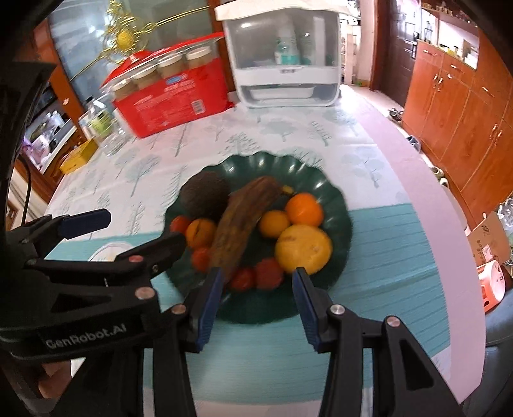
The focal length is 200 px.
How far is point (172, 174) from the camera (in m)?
0.340
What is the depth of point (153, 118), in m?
0.405
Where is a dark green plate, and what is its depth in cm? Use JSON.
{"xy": [253, 306], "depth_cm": 18.6}
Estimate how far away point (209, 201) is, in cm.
22.8
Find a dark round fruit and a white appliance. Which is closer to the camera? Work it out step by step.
Dark round fruit: pixel (204, 196), depth ≈ 22.6 cm
White appliance: pixel (305, 58), depth ≈ 31.2 cm
Depths: 22.6 < 31.2
Closer: dark round fruit
